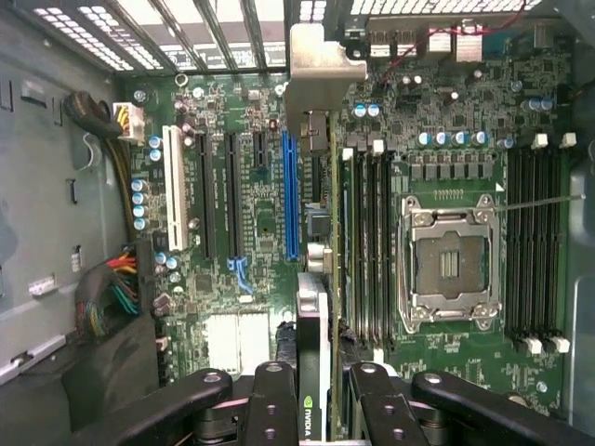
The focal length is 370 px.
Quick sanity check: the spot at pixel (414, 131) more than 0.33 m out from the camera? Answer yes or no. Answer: No.
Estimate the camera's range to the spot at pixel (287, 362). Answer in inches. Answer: ~4.7 in.
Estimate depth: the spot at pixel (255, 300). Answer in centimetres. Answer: ~27.2 cm.
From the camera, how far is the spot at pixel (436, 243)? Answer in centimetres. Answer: ~26.8 cm.
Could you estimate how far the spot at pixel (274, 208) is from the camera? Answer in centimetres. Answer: ~26.7 cm.
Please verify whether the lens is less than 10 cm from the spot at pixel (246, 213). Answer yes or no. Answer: No.
